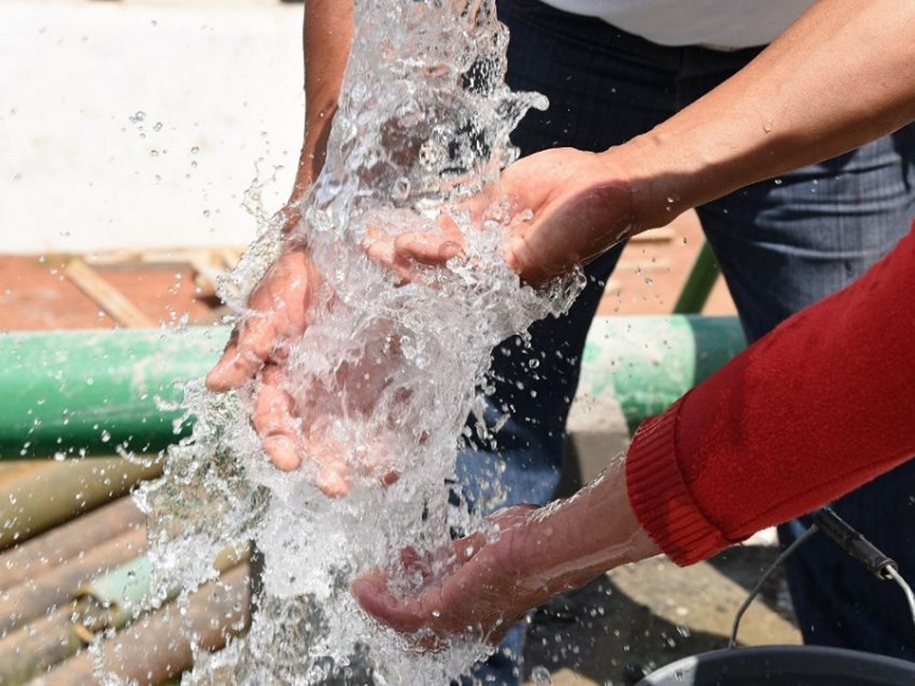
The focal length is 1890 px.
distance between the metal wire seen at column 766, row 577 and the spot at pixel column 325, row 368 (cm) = 35.8
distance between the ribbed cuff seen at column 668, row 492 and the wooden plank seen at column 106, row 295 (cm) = 181.4
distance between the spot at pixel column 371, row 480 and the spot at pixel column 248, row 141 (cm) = 120.0
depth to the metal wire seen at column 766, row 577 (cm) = 134.3
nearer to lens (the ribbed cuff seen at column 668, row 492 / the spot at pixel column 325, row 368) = ribbed cuff seen at column 668, row 492
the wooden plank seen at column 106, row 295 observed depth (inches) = 110.5
